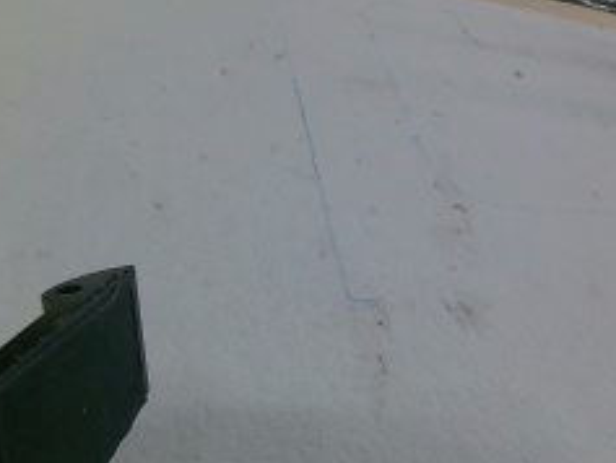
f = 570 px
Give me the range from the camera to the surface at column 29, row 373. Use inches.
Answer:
2.4 inches.
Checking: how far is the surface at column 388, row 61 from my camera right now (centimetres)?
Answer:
30.9 centimetres.
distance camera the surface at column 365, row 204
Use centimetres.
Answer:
22.7 centimetres.
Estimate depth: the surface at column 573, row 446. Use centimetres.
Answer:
17.3 centimetres.
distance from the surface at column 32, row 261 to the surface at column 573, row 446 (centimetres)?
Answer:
17.9 centimetres.
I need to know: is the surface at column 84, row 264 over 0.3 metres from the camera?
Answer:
Nope.
